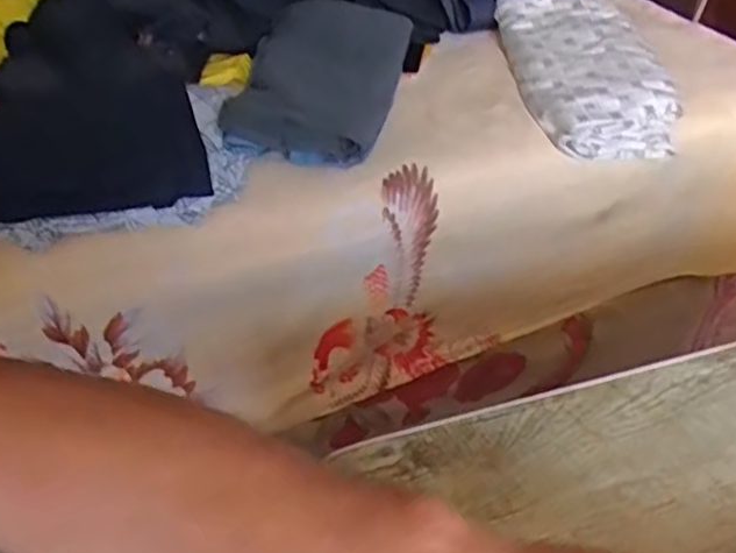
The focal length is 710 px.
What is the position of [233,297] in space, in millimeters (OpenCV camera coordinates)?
(-128, 20, 684)

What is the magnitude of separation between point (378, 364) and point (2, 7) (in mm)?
670

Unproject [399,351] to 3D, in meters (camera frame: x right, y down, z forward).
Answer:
(0.035, 0.082, 0.784)

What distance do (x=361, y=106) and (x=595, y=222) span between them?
280 mm

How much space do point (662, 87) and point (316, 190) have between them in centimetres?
36.7

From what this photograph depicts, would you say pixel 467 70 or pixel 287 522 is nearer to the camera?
pixel 287 522

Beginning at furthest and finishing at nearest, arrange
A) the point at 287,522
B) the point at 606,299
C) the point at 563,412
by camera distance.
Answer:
the point at 606,299 > the point at 563,412 > the point at 287,522

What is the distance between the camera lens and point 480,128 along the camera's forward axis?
0.734 m

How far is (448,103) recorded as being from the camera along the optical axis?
2.526ft

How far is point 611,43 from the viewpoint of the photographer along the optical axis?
30.63 inches

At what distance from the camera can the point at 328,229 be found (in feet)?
2.230

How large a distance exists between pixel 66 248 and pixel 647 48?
62.0 cm

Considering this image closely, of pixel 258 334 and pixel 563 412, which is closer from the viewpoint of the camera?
pixel 563 412

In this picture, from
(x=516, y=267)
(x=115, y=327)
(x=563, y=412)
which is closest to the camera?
(x=563, y=412)

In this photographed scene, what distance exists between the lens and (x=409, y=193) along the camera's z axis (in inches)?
27.36

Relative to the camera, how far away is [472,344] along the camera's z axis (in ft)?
2.640

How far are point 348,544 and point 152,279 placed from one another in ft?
1.532

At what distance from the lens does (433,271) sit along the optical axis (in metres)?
0.734

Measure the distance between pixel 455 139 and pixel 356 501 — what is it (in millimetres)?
523

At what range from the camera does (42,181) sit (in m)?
0.615

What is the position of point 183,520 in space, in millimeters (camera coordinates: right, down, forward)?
(-70, 92, 268)

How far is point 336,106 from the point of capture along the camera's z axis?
70.5 cm

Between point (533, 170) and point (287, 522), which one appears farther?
point (533, 170)
